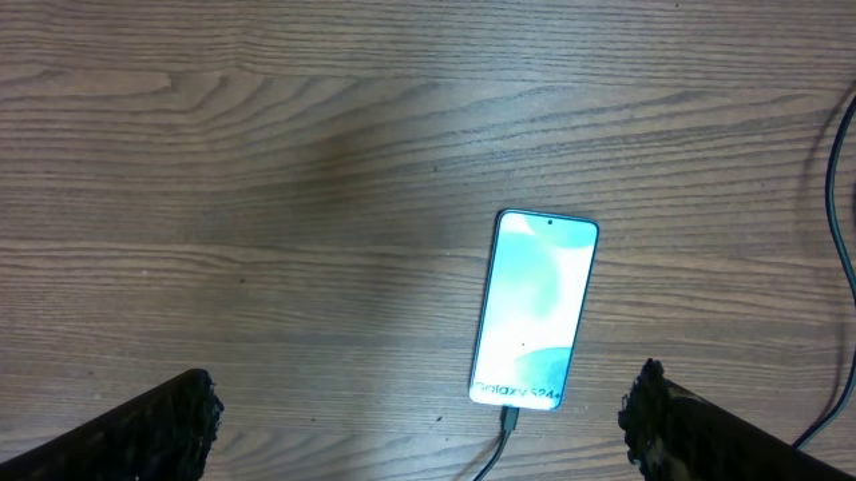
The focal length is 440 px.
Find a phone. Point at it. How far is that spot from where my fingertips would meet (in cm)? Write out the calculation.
Where the fingertips would meet: at (424, 394), depth ~ 9.5 cm
Phone: at (545, 242), depth ~ 31.9 cm
Forward = object depth - fingertip depth = 31.9 - 9.5 = 22.4 cm
Right of the fingertips ~ 8.6 cm
Down from the fingertips ~ -3.3 cm
Straight-line distance = sqrt(forward**2 + right**2 + down**2) = sqrt(22.4**2 + 8.6**2 + (-3.3)**2) = 24.2 cm
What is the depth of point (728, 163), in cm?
31.6
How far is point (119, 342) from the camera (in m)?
0.344
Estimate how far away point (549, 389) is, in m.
0.347
